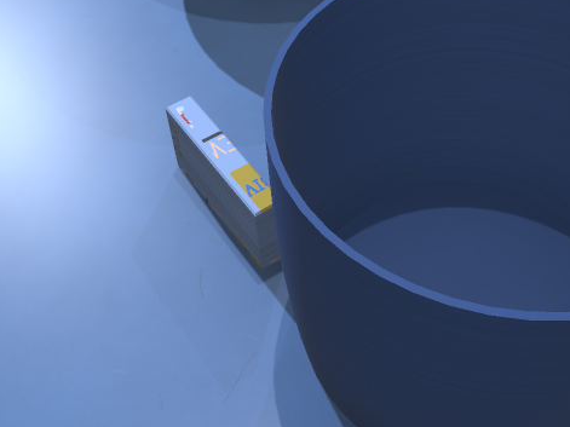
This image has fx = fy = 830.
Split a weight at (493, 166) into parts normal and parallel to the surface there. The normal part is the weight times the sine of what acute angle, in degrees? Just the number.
8
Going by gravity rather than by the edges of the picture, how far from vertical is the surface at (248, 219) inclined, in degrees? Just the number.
1
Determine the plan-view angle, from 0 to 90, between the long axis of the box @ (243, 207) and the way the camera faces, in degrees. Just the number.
31
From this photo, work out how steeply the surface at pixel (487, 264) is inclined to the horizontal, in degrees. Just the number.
0
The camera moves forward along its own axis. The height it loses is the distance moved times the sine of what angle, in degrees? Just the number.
53
